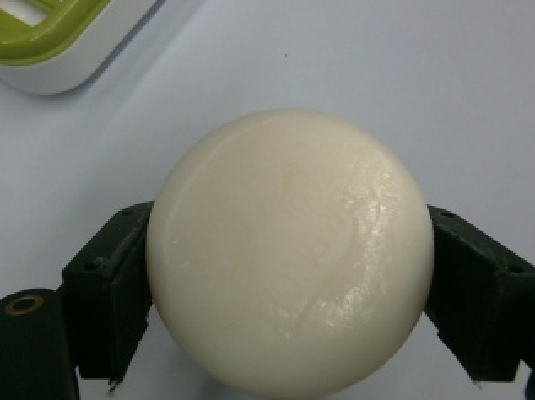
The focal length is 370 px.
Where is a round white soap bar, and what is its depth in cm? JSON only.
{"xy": [291, 235], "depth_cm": 7.2}
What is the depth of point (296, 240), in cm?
7.2
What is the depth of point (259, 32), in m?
0.173
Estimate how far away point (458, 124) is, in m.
0.162
